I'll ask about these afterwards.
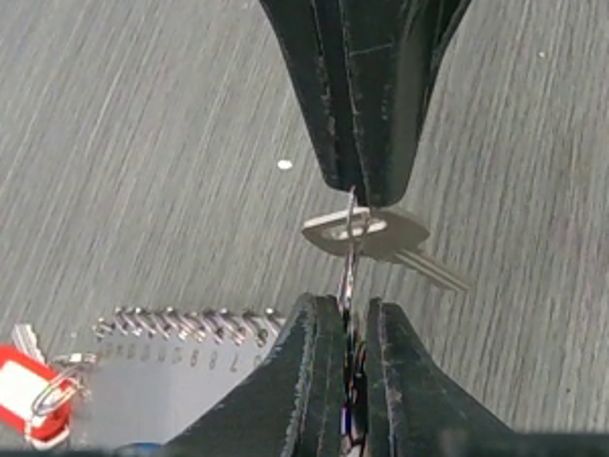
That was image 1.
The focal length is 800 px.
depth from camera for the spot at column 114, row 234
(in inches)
11.9 in
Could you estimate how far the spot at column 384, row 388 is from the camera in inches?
3.9 in
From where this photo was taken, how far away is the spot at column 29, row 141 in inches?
13.5 in
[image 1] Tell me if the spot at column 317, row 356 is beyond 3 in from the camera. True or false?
true
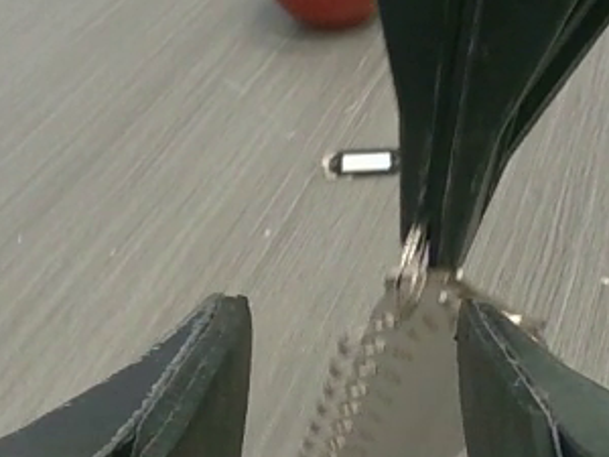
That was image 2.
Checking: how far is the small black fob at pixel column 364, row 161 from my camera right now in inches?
19.8 in
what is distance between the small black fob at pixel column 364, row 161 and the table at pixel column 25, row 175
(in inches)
8.9 in
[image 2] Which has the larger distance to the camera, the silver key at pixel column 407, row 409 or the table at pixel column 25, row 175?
the table
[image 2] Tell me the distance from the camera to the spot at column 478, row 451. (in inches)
4.7 in
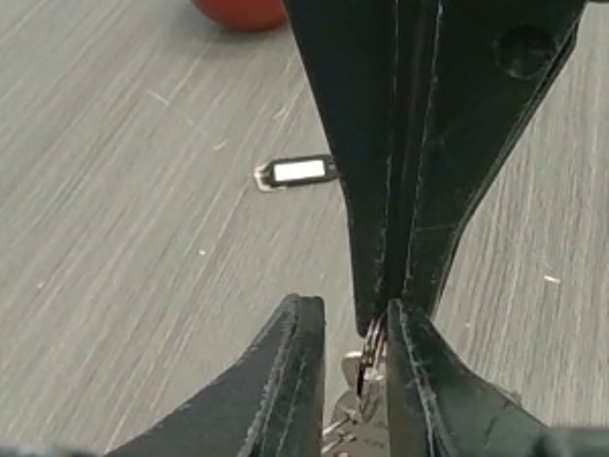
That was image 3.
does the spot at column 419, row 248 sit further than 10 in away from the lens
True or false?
false
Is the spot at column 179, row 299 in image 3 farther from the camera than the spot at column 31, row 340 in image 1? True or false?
true
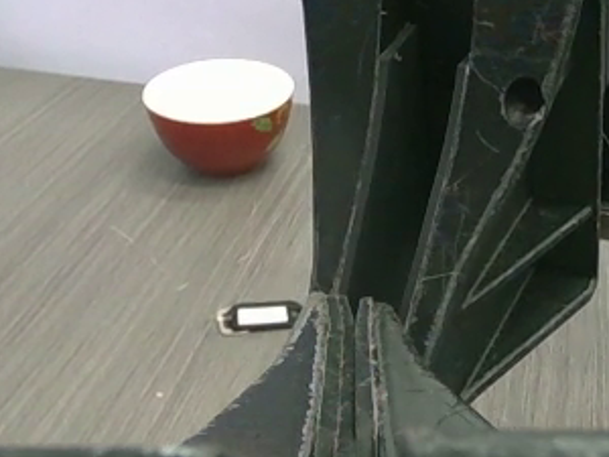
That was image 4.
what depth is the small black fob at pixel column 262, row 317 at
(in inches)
19.5 in
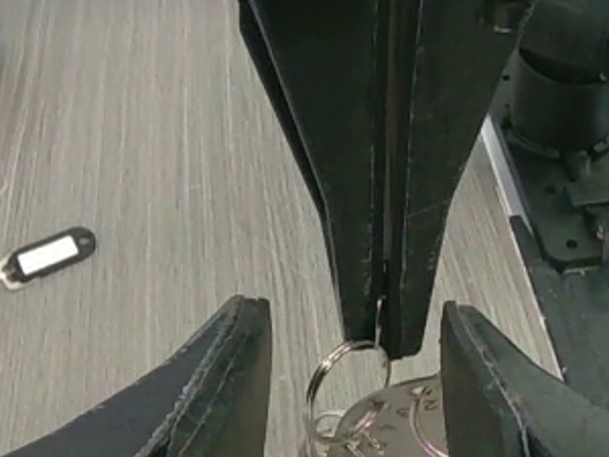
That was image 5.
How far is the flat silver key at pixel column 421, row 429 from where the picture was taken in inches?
7.0 in
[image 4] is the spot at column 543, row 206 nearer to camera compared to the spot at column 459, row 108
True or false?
false
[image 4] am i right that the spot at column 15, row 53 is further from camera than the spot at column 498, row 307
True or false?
true
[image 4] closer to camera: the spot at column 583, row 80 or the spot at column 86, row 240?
the spot at column 583, row 80
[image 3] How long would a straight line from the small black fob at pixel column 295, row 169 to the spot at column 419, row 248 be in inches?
14.0 in
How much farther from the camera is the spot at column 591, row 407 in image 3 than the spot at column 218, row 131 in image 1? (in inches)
1.9 in
